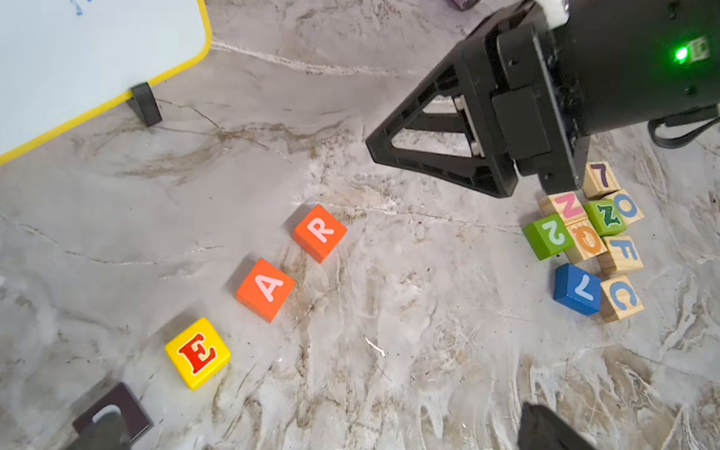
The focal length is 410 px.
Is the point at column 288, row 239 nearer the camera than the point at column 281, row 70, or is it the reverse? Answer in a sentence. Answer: Pretty sure it's the point at column 288, row 239.
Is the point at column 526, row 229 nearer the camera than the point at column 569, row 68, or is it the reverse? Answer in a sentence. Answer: Pretty sure it's the point at column 569, row 68.
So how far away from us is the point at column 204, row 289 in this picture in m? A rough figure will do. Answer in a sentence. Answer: It's 0.28 metres away.
